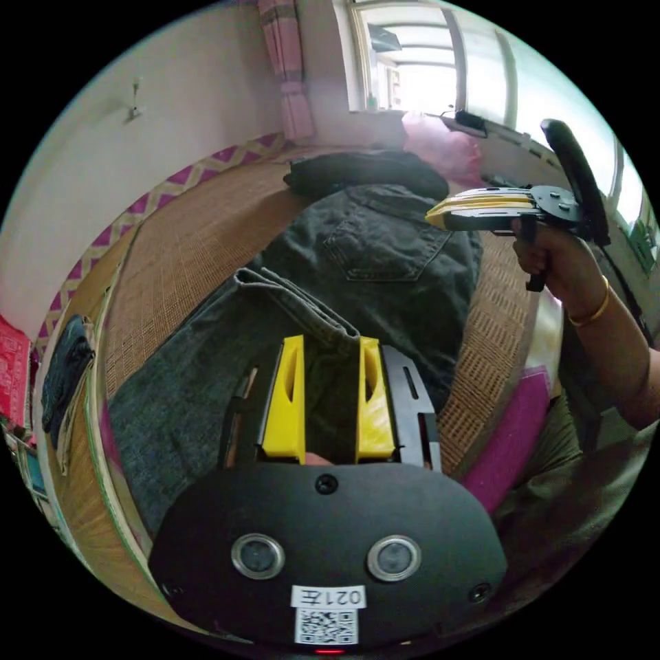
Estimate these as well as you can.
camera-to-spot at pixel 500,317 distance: 21.1cm
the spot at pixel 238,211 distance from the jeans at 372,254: 49.5cm
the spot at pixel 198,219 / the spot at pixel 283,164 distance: 61.2cm
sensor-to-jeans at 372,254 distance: 23.0cm
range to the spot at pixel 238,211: 47.4cm
